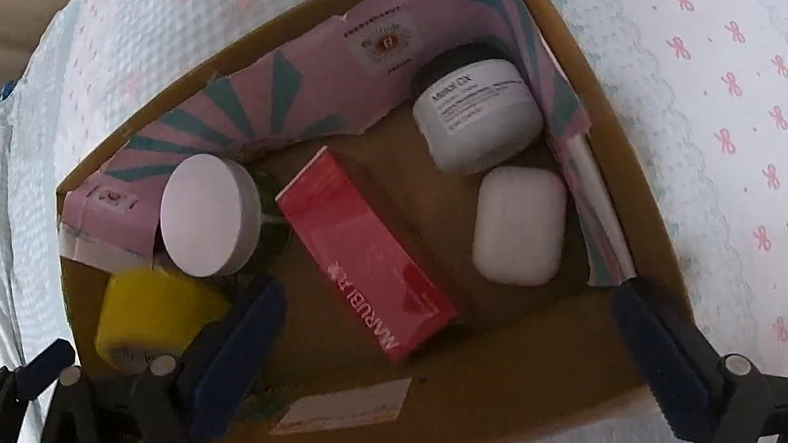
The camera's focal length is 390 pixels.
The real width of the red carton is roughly 5 cm.
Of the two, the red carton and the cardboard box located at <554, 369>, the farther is the red carton.
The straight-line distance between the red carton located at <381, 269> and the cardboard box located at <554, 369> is 9 cm.
